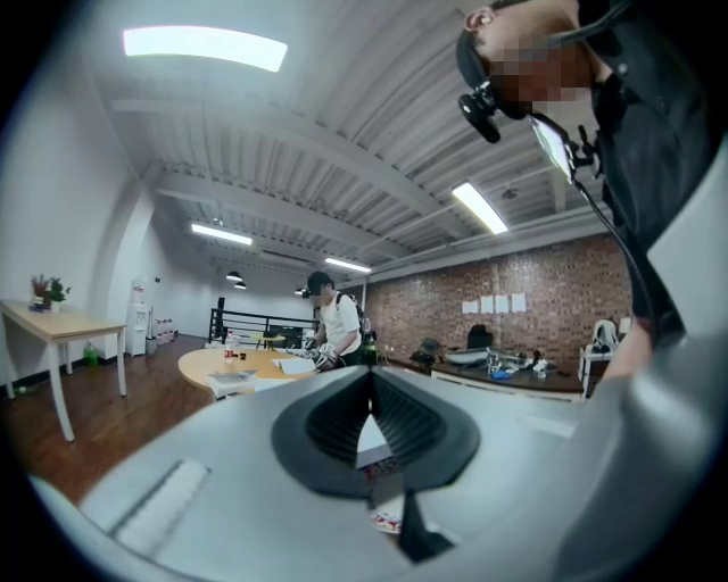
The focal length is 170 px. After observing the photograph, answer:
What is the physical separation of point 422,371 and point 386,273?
2.81 meters

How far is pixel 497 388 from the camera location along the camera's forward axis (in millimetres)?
909

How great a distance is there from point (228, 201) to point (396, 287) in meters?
4.08

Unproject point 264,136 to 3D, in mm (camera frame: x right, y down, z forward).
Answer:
(-1117, -1617, 1376)

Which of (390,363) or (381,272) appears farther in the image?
(381,272)

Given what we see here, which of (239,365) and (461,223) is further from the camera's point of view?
(461,223)

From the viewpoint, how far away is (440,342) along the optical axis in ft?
10.67

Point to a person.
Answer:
[336, 324]

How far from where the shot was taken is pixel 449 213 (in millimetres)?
2573

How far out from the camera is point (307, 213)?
9.085 ft

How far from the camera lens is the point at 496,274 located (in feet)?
8.57

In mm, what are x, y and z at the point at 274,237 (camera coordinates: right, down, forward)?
(-2255, -1159, 3877)

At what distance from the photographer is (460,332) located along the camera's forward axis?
117.11 inches

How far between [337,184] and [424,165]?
1195 mm

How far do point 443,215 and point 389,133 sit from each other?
58.57 inches

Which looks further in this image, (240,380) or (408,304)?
(408,304)

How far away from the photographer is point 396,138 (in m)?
1.45

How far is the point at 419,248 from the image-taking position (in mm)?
4114
